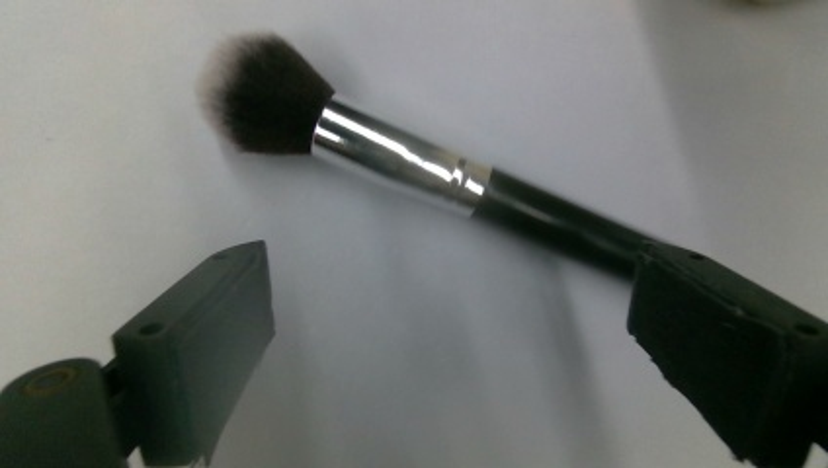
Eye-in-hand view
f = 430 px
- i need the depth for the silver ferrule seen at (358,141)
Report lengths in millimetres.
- 120 mm
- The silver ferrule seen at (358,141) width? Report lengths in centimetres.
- 1.4 cm
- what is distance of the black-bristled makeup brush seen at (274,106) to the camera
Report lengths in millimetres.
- 114 mm
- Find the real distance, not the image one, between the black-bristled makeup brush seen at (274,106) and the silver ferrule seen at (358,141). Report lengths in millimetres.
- 24 mm
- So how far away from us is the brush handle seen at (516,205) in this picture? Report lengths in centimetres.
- 12.4 cm
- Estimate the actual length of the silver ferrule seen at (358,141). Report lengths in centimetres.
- 5.1 cm
